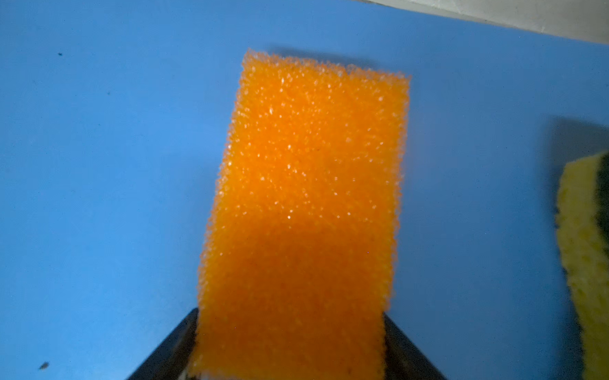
[request] What's the depth to pixel (30,100)?
[reply] Approx. 9.9 cm.
[request] How far away does pixel (326,202) sit from the point where this was shot?
[reply] Approx. 8.4 cm.
[request] Tell me the distance from the viewpoint to pixel (287,141).
[reply] Approx. 8.7 cm.
